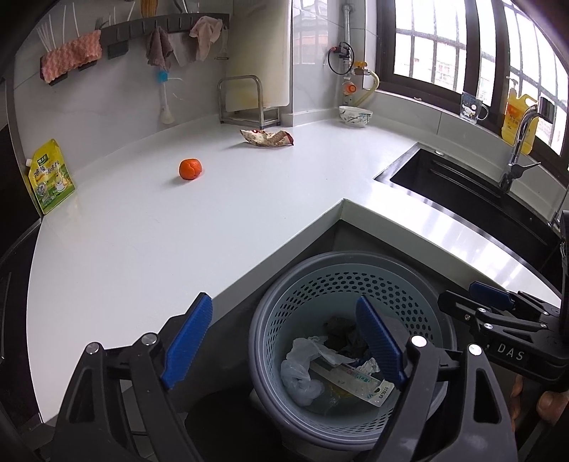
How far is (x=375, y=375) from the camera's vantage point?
34.3 centimetres

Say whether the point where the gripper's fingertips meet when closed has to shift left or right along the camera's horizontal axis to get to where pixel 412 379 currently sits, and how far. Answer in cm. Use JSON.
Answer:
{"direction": "right", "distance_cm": 4.2}

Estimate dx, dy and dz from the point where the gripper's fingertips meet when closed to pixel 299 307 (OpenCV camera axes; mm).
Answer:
(25, 76, 206)

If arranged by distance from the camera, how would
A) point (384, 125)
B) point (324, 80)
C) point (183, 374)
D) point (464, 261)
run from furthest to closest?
1. point (384, 125)
2. point (324, 80)
3. point (464, 261)
4. point (183, 374)

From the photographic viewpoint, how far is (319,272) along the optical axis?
30.5cm

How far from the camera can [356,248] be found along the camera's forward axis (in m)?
0.347

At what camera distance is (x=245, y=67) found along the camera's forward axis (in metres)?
0.489

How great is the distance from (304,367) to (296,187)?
30.1 cm

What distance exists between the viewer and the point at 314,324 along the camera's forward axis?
40.2 centimetres

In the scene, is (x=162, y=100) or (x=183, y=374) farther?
(x=162, y=100)

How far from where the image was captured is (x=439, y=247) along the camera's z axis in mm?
222

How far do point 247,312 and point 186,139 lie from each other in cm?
53.9

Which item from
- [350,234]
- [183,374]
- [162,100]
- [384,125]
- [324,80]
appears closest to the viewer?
[183,374]

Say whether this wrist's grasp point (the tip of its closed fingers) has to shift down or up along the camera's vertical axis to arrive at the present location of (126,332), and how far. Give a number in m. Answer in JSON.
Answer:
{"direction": "down", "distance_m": 0.049}

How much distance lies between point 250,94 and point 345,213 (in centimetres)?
47.5

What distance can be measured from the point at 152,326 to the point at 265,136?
1.422 ft

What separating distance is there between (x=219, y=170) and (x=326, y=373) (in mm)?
429

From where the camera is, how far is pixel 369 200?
11.46 inches

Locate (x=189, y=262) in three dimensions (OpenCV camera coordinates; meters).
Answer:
(-0.097, 0.024, 0.206)

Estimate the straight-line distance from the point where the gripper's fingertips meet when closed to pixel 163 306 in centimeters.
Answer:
11.7

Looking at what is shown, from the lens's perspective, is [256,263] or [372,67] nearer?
[256,263]

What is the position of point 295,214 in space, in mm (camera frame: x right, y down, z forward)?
(13, -30, 265)

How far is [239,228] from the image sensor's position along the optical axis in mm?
244

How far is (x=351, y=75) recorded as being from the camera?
0.610 meters

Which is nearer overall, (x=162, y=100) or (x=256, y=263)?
(x=256, y=263)

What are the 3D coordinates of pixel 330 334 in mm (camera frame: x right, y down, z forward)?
(90, 191, 398)

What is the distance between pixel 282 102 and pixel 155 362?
58.6cm
